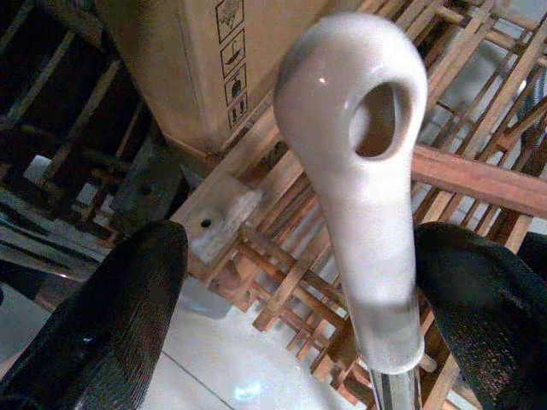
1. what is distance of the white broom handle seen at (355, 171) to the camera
About 0.064 m.
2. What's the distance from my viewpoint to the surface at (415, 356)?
About 0.100 m.
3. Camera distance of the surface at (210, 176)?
About 0.197 m.
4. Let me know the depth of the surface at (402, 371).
About 0.103 m.
